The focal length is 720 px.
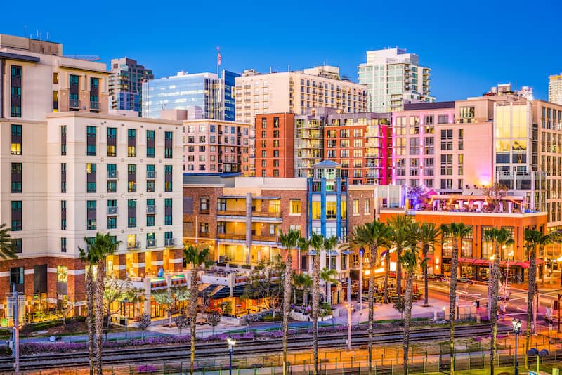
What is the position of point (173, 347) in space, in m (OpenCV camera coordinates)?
(-11.65, 17.26, 77.69)

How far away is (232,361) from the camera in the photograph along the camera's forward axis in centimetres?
7056

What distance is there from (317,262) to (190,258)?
1578cm

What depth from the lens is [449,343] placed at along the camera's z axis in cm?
7956

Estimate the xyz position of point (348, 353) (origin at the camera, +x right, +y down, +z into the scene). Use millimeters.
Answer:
(7087, 17368, 75188)

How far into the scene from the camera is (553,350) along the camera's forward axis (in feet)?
256

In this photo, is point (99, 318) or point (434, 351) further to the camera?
point (434, 351)

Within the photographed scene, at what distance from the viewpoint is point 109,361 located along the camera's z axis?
234 feet

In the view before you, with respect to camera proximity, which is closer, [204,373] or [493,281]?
[204,373]

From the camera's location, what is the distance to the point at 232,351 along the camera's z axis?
75.1 meters

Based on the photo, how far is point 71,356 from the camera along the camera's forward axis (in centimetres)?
7331

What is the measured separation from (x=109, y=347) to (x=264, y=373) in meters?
20.2

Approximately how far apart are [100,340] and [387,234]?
33162 millimetres

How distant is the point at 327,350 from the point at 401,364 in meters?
8.71

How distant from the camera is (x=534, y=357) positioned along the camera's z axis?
74.2 meters

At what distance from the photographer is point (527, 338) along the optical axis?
245 ft

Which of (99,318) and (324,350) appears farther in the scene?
(324,350)

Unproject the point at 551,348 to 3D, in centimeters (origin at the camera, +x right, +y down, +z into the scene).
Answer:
(2969, 1772, 7906)

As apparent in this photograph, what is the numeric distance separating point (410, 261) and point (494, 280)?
1195cm

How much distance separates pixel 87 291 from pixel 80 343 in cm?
1477

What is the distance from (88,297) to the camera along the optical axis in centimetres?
6569
